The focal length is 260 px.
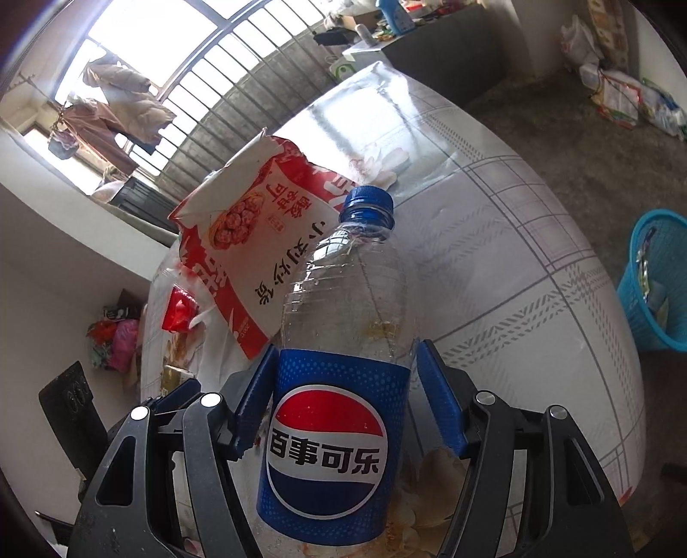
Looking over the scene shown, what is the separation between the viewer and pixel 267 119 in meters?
1.88

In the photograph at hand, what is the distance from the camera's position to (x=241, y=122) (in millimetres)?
1821

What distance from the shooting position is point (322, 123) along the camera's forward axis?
0.33 m

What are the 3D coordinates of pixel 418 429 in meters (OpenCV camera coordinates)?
(0.035, 0.076, 0.120)

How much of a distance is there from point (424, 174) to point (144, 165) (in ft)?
8.79

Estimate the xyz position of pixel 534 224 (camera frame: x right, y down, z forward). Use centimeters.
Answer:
(11.0, -3.5, 12.9)

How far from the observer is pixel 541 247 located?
121mm

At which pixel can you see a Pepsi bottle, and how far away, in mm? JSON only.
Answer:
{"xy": [339, 386], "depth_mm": 88}

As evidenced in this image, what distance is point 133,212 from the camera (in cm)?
117.6

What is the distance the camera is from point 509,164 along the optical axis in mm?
159

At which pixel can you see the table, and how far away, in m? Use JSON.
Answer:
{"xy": [537, 266], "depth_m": 0.118}

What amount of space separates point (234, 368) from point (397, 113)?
31.4cm

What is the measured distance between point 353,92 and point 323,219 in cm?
26.2

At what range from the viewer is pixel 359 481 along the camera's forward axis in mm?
75

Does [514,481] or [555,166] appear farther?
[555,166]

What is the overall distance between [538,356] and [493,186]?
4.50 inches

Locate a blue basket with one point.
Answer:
(657, 279)

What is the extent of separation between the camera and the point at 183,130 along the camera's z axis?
164.9 centimetres

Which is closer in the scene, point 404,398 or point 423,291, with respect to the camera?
point 404,398

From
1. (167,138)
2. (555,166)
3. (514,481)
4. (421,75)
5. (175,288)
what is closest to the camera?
(514,481)
